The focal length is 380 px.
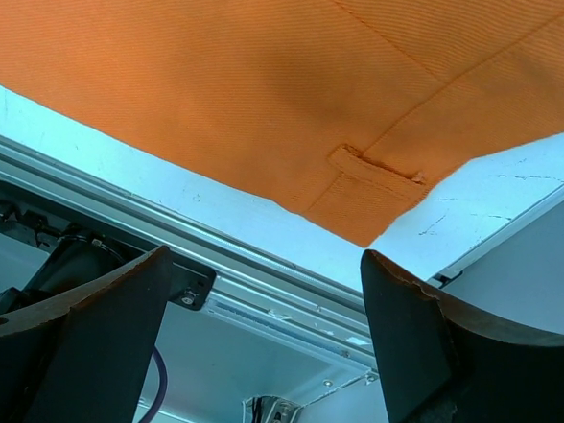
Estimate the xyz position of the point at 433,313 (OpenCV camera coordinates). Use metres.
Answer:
(0.033, 0.022, 0.083)

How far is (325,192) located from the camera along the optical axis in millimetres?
200

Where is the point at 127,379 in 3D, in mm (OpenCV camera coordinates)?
(-44, 48, 105)

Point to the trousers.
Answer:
(367,194)

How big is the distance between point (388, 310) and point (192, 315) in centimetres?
31.3

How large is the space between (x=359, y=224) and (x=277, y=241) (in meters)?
0.074

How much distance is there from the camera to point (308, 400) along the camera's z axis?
0.486m

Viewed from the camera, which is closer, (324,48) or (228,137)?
(324,48)

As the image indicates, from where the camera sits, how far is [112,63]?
0.569 ft

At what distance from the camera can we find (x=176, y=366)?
1.684ft

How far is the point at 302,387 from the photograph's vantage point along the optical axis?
45.9cm

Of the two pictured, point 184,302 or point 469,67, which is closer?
point 469,67

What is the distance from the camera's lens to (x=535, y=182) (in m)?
0.189

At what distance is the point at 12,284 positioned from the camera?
436mm

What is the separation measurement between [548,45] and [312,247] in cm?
17.6

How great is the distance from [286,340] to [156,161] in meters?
0.229

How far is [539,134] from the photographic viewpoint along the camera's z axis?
0.159 m
